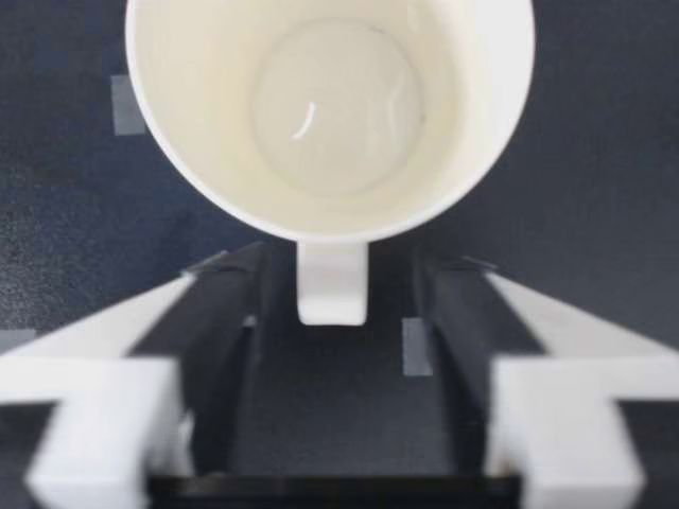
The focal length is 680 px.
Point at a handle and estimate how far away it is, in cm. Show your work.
Position in the image: (331, 283)
Endpoints: (296, 283), (367, 283)
Apparent size = 367 - 296 = 71 px
Real size ≈ 1.6 cm
Distance from the camera = focal length × real size / apparent size = 680 × 1.6 / 71 = 15.3 cm
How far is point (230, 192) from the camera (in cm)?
14.2
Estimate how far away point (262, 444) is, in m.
0.225
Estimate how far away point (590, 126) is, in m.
0.217
